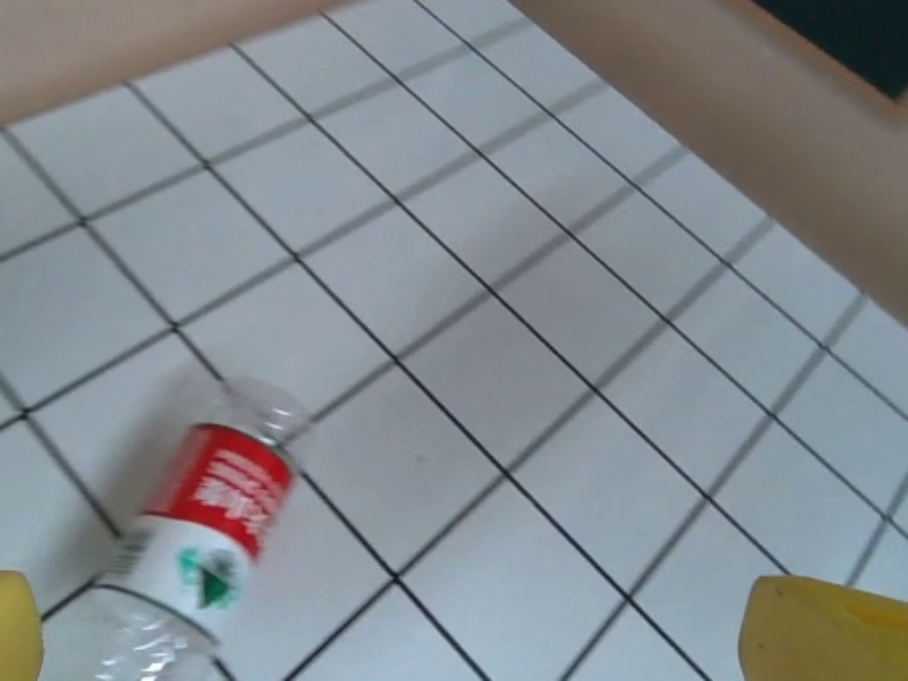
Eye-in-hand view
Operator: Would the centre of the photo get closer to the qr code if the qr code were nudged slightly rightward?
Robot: Yes.
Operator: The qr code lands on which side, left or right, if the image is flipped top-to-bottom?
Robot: Left.
